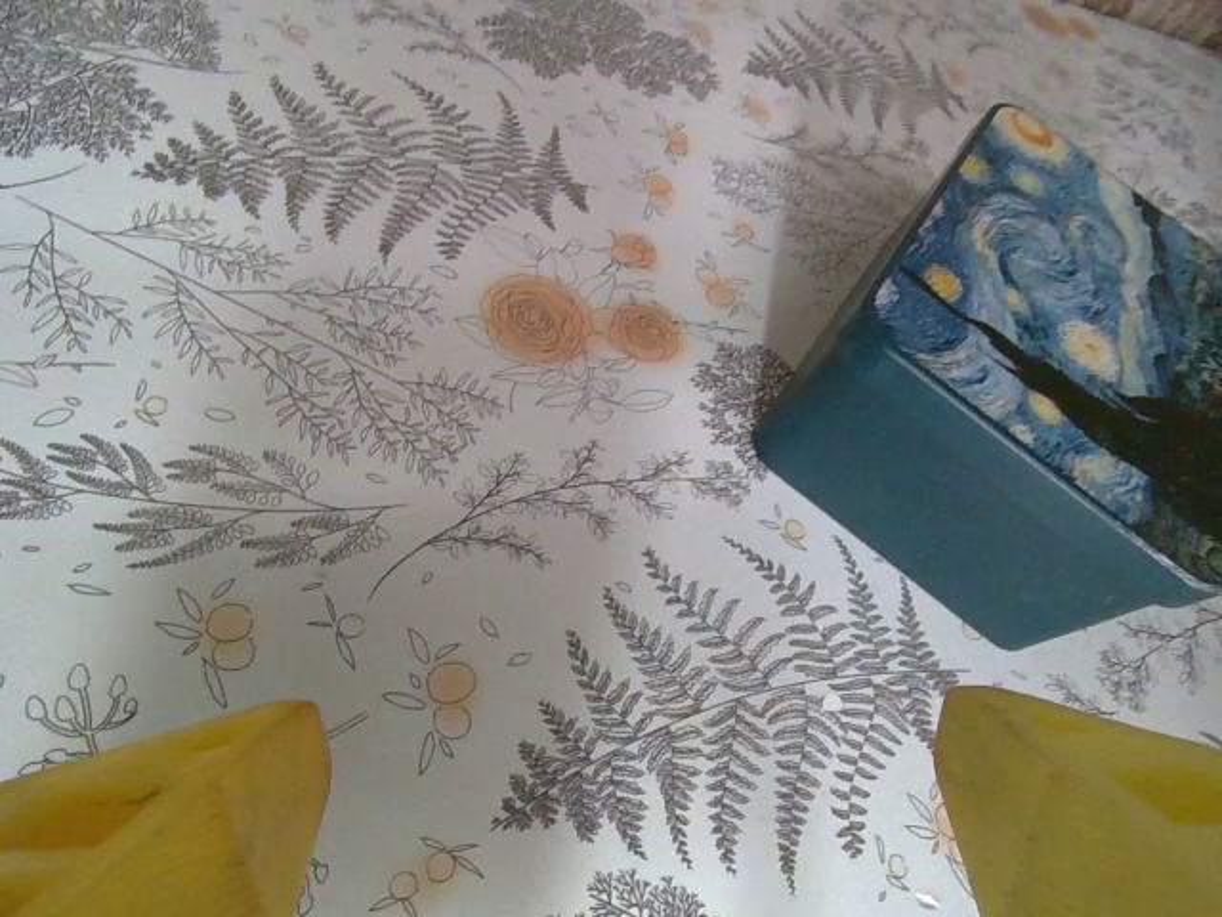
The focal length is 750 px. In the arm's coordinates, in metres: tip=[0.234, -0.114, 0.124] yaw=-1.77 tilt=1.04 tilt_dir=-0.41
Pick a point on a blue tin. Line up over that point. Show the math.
Blue tin: pixel (1012, 440)
Going straight down, the gripper lands at: (483, 822)
Error right in the image ≈ 0.124 m
Error up in the image ≈ 0.089 m
Image right, in the arm's axes = (cos(yaw), sin(yaw)) = (cos(-1.77), sin(-1.77)) = (-0.198, -0.980)
Image up, in the arm's axes = (-sin(yaw), cos(yaw)) = (0.980, -0.198)
Move = error right × image right + error up × image up = 0.124 × (-0.198, -0.980) + 0.089 × (0.980, -0.198) = (0.063, -0.139) m
Goal = tip + move = (0.234, -0.114) + (0.063, -0.139) = (0.297, -0.253) m
Length of the move = √(0.063² + (-0.139)²) = 0.153 m
Lined up before the move (within 0.02 m)? 0.153 ≥ 0.02, so no
